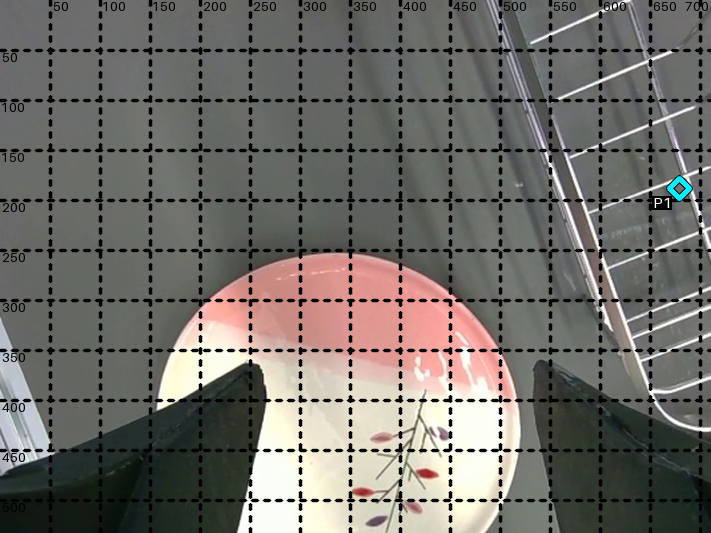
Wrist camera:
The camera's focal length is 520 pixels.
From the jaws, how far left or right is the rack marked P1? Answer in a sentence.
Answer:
I'd say 156 mm right.
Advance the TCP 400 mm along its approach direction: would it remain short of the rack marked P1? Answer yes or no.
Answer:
No.
